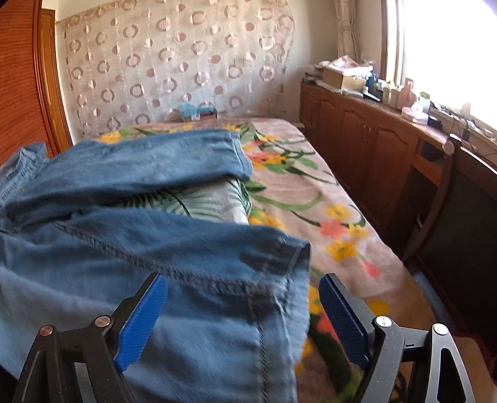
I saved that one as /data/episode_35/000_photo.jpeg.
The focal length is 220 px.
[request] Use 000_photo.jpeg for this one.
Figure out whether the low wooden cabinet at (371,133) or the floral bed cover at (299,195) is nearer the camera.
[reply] floral bed cover
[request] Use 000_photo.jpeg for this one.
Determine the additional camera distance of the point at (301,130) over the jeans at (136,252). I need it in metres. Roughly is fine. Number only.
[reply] 1.80
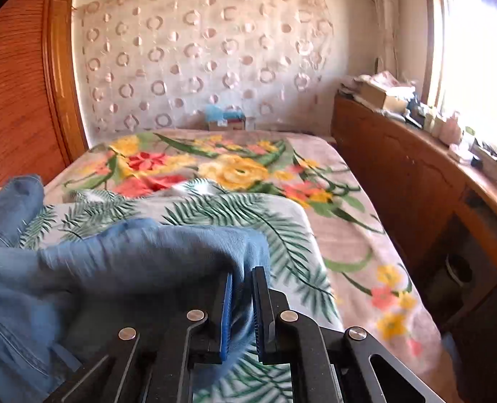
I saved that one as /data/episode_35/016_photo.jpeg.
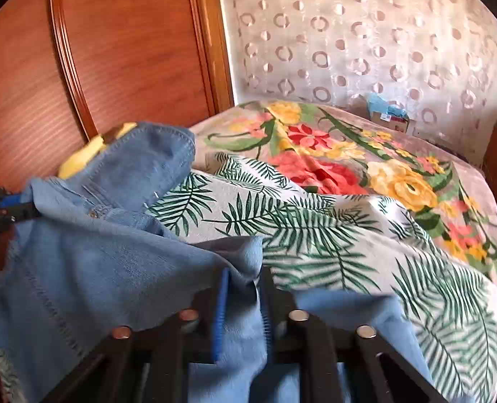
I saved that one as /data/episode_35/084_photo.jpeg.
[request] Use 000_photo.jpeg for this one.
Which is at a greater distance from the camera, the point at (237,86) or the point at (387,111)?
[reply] point at (237,86)
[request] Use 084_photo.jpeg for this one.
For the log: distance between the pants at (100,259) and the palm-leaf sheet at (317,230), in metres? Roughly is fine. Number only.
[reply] 0.21
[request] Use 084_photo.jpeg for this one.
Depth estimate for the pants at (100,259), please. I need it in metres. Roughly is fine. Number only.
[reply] 0.14
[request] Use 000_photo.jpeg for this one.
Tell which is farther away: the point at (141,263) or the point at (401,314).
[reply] point at (401,314)
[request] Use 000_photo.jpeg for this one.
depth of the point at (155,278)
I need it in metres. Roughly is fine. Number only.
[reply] 0.10
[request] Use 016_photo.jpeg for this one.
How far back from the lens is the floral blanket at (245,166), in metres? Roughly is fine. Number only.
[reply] 1.05
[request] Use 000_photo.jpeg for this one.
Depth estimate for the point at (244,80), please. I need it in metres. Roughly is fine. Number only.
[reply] 1.86
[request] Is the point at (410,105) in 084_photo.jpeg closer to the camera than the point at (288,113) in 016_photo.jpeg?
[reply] Yes
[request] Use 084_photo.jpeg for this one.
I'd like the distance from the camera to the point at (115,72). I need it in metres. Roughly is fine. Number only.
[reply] 0.63
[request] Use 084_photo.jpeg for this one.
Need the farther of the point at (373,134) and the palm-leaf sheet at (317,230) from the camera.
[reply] point at (373,134)
